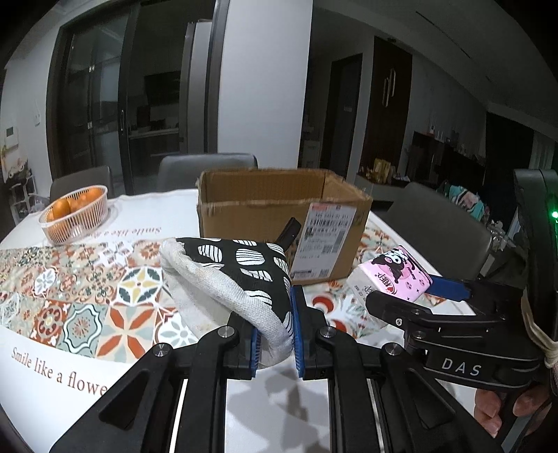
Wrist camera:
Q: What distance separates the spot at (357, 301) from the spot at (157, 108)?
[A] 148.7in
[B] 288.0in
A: A
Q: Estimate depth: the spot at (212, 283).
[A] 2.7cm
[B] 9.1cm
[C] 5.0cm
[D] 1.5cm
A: B
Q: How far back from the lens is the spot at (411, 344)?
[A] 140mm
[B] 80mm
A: B
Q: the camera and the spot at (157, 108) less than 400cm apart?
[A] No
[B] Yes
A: B
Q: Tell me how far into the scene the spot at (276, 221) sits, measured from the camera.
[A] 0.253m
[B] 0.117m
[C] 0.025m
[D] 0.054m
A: A
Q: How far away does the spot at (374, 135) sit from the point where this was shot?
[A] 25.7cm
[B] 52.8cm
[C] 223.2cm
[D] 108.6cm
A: C
